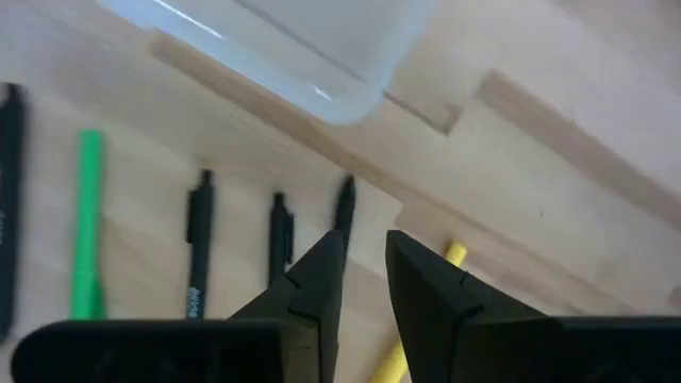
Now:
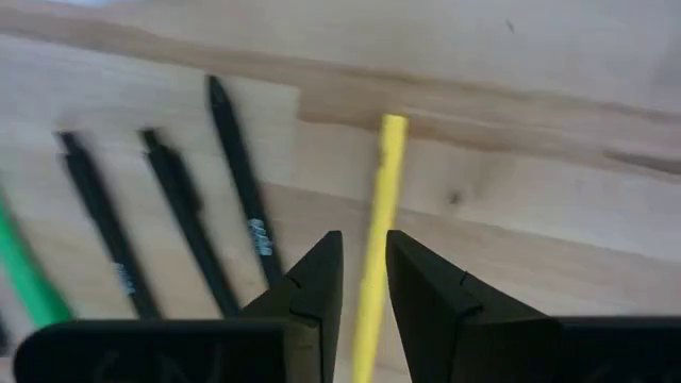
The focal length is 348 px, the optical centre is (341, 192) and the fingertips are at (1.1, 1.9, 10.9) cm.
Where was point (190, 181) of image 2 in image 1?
[293, 239]
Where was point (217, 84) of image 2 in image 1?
[353, 182]
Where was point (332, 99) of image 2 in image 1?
[422, 219]
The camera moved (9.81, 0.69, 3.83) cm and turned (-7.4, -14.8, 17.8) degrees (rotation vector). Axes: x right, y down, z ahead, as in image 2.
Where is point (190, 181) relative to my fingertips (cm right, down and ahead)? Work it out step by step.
Same point in image 1: (293, 239)
Lens distortion: small
With the camera's turn undone = (293, 239) rotated by (7.4, 14.8, -17.8) degrees = (392, 193)
Shift in x = 392 − 190 = 202 px
Pixels from centre = 392 − 341 = 51 px
Depth = (focal length × move right − pixels from centre × move ahead) ÷ shift = (348 × 9.81 − 51 × 3.83) ÷ 202 = (3413.88 − 195.33) ÷ 202 = 3218.55 ÷ 202 = 15.9 cm
Right of the camera = (x − centre x) × depth ÷ focal length = (190 − 341) × 15.9 ÷ 348 = -6.9 cm
Down from the camera = (y − centre y) × depth ÷ focal length = (181 − 192) × 15.9 ÷ 348 = -0.5 cm
Offset = (right, down, depth) − fingertips = (-6.9, -0.5, 15.9) − (1.1, 1.9, 10.9) = (-8.0, -2.4, 5.0) cm
Between the fingers? no
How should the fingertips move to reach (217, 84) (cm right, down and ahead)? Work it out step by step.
Same point in image 1: (353, 182)
Lens distortion: small
With the camera's turn undone = (353, 182) rotated by (7.4, 14.8, -17.8) degrees = (434, 118)
Shift in x = 434 − 217 = 217 px
Pixels from centre = 434 − 341 = 93 px
Depth = (focal length × move right − pixels from centre × move ahead) ÷ shift = (348 × 9.81 − 93 × 3.83) ÷ 217 = (3413.88 − 356.19) ÷ 217 = 3057.69 ÷ 217 = 14.1 cm
Right of the camera = (x − centre x) × depth ÷ focal length = (217 − 341) × 14.1 ÷ 348 = -5.0 cm
Down from the camera = (y − centre y) × depth ÷ focal length = (84 − 192) × 14.1 ÷ 348 = -4.4 cm
Offset = (right, down, depth) − fingertips = (-5.0, -4.4, 14.1) − (1.1, 1.9, 10.9) = (-6.1, -6.3, 3.2) cm
Between the fingers? no
